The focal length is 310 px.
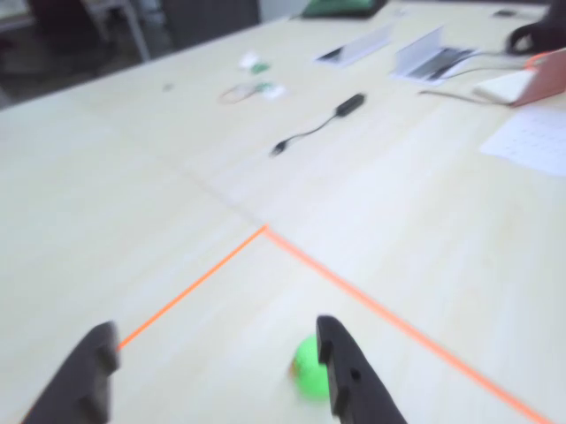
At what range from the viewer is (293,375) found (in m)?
0.286

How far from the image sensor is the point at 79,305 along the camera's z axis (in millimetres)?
379

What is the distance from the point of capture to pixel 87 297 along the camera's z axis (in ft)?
1.265

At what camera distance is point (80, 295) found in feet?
1.277

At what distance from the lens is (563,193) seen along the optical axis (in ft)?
1.338
